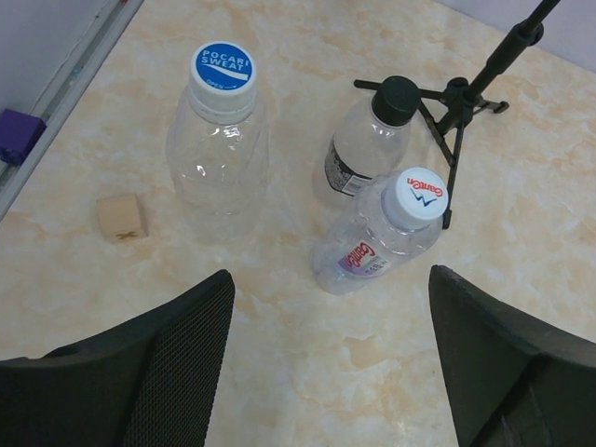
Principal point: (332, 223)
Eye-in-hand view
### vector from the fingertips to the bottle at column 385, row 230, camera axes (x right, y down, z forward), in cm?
(3.0, -1.5, 8.1)

